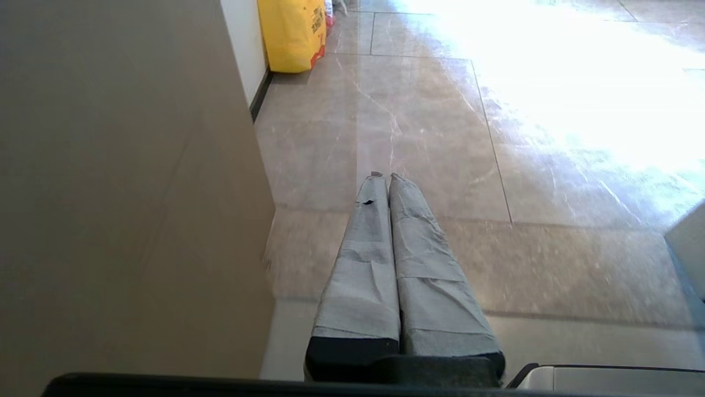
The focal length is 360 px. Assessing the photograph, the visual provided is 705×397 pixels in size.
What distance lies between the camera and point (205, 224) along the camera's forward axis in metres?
0.440

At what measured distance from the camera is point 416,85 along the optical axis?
131.6 cm

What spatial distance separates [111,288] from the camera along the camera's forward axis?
0.927ft

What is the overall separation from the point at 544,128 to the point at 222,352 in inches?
44.75

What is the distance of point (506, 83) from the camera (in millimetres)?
1326

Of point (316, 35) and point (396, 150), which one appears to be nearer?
point (396, 150)

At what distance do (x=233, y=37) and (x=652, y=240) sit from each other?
48.08 inches

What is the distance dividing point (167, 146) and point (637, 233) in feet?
3.473

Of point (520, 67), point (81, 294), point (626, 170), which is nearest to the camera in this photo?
point (81, 294)

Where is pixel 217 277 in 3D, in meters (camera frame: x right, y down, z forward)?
(-0.179, 0.099, 0.480)

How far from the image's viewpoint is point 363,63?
4.641 ft

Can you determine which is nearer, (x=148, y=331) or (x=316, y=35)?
(x=148, y=331)

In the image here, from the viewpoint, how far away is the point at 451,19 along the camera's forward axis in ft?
5.494

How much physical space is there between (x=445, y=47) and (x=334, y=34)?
485mm

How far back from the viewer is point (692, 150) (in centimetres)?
109.0

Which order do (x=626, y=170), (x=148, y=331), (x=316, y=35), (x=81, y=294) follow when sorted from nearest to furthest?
(x=81, y=294), (x=148, y=331), (x=626, y=170), (x=316, y=35)

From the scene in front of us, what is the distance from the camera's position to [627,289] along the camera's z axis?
79.2cm

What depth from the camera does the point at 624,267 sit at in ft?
2.717

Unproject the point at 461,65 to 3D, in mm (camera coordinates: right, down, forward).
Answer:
(435, -542, 1400)

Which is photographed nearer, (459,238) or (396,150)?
(459,238)

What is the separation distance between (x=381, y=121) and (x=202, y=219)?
0.848 meters

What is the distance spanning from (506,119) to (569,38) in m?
0.727

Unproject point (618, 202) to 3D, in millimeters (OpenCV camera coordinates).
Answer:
(723, -5, 956)
